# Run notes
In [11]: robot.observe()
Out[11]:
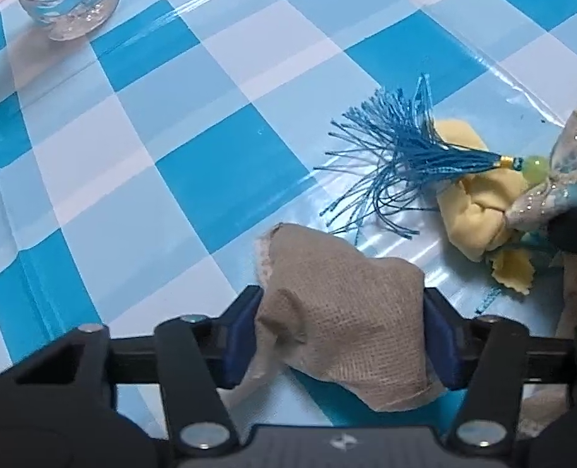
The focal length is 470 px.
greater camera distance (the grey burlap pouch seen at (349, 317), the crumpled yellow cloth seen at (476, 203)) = crumpled yellow cloth
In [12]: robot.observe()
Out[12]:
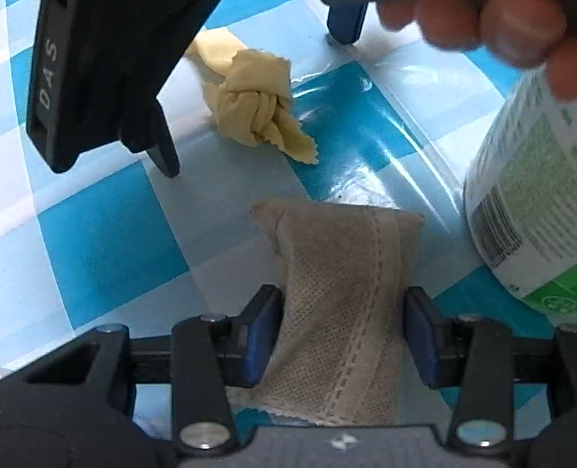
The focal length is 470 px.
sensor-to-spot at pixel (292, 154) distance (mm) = 197
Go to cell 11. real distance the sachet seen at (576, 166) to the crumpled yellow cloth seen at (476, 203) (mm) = 41
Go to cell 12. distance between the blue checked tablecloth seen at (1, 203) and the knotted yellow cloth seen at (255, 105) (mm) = 133
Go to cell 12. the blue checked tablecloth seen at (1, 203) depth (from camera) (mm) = 198
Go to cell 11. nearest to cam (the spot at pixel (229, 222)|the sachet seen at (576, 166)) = sachet seen at (576, 166)
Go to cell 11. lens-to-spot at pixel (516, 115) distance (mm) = 208
